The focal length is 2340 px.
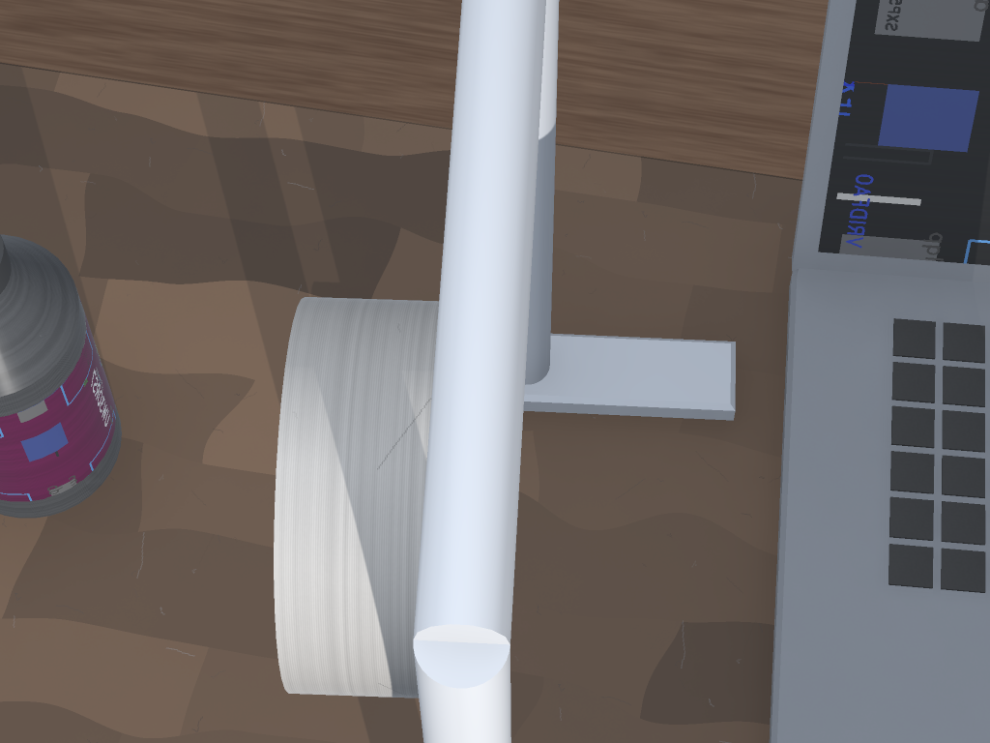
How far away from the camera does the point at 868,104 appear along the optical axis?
0.859 m

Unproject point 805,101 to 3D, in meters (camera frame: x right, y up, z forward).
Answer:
(0.232, 0.201, 1.745)

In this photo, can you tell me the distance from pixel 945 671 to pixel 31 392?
0.337 m

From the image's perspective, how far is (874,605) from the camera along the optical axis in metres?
0.849

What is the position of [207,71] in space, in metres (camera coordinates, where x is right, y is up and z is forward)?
(-0.217, 0.226, 1.762)

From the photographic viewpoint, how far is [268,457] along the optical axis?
35.14 inches

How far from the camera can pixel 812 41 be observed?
1.770 m

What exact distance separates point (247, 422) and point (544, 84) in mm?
237

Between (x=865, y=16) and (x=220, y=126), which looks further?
(x=220, y=126)

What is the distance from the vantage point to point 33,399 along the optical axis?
80.6 centimetres

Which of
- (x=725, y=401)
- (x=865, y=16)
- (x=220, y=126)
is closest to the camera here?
(x=865, y=16)

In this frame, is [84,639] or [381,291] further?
[381,291]

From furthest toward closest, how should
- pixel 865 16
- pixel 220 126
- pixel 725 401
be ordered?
pixel 220 126, pixel 725 401, pixel 865 16

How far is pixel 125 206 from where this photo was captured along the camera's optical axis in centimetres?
94.5

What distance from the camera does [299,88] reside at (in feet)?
5.755

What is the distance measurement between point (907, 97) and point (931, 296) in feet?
0.298

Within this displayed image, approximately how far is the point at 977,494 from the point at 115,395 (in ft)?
1.083

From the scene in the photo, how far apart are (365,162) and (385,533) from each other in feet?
1.463

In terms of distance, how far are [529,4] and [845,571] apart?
417 millimetres

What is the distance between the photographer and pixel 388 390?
53.4 cm

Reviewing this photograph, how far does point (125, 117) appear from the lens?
0.966 m

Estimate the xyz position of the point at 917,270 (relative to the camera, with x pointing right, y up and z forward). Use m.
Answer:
(0.164, 0.039, 0.911)
